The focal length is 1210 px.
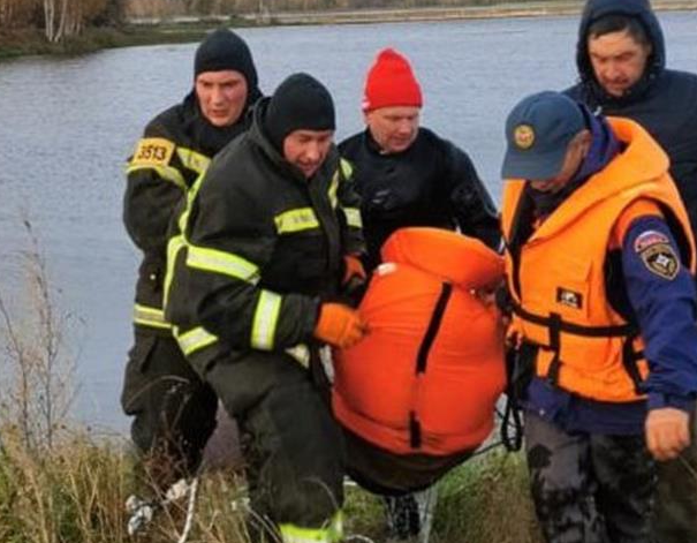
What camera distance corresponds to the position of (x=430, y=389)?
3.75 meters

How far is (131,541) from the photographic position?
12.9ft

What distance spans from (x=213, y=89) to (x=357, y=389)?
48.4 inches

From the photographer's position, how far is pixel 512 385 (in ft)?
12.3

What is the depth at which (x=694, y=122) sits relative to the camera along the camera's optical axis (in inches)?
150

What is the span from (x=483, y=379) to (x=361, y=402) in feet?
1.29

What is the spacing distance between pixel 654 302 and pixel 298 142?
110 centimetres

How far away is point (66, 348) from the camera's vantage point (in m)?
6.77

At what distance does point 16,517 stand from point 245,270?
1.13 m

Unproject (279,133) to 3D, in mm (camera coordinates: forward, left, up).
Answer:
(3529, 202, 402)

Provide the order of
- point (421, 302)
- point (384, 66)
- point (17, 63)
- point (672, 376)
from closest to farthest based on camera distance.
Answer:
point (672, 376) → point (421, 302) → point (384, 66) → point (17, 63)

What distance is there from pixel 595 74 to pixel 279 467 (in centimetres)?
158

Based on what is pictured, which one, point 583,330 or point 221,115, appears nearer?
point 583,330

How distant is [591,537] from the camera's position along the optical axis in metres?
3.44

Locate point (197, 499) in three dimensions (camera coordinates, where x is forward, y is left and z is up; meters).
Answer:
(4.01, 0.50, -0.76)

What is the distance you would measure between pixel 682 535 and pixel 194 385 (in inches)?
70.5

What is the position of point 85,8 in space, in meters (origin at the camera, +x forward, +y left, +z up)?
(73.14, 15.92, 15.91)

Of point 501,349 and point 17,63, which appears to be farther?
point 17,63

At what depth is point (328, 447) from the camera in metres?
3.60

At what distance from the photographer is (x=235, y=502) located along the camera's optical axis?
3.95 m

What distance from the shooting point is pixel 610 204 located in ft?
10.7

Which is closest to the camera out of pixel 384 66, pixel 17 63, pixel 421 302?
pixel 421 302

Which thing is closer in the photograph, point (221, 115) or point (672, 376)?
point (672, 376)
